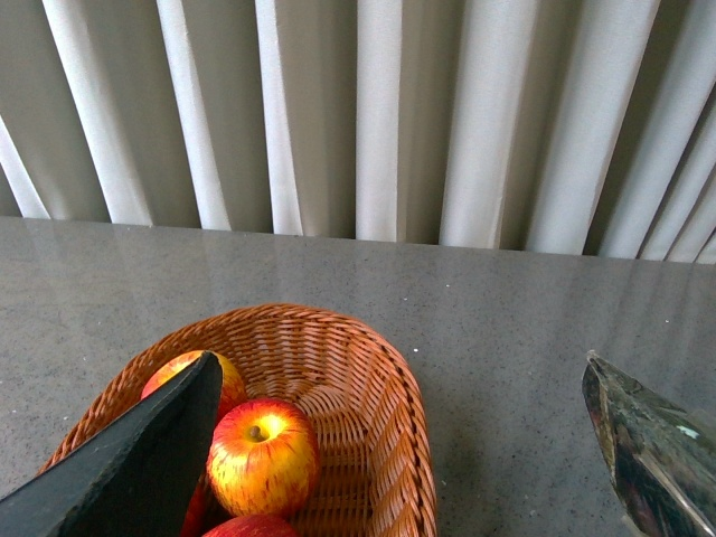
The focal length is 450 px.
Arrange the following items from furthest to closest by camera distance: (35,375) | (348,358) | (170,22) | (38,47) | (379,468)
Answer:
(38,47) → (170,22) → (35,375) → (348,358) → (379,468)

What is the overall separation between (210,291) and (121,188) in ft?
0.863

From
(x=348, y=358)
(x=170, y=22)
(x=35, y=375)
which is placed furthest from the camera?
(x=170, y=22)

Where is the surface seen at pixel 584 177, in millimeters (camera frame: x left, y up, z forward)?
(-301, 129, 588)

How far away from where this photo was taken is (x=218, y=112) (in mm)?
600

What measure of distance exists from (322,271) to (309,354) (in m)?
0.215

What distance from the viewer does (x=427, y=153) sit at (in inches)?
24.46

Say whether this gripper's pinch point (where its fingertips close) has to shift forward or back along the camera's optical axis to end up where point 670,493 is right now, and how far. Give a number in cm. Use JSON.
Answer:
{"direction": "back", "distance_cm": 2.9}

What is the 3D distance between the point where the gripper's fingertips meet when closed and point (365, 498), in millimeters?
246

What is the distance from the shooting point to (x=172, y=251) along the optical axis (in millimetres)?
660

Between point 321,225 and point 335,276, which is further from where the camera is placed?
point 321,225

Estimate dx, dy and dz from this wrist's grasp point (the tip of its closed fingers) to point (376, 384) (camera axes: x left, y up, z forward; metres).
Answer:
(-0.006, -0.067, 0.256)

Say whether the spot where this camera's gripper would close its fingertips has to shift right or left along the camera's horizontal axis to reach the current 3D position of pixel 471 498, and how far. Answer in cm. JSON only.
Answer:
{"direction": "right", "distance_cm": 7.6}

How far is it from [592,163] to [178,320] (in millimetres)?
553

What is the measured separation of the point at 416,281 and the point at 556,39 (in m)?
0.338

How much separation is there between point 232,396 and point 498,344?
29.1 centimetres

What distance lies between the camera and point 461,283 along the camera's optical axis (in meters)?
0.586

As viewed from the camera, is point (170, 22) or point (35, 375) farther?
point (170, 22)

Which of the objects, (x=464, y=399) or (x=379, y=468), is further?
(x=464, y=399)

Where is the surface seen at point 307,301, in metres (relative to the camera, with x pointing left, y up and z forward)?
(0.061, -0.033, 0.545)

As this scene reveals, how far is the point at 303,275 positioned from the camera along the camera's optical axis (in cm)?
59.8

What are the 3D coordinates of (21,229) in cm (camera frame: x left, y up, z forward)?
(54.5, 7.2, 71.7)

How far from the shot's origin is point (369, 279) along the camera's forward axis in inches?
23.38

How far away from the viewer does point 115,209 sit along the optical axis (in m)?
0.714

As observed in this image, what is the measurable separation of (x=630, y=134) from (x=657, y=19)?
0.130 meters

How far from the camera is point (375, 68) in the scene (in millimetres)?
536

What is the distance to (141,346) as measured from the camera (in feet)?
1.556
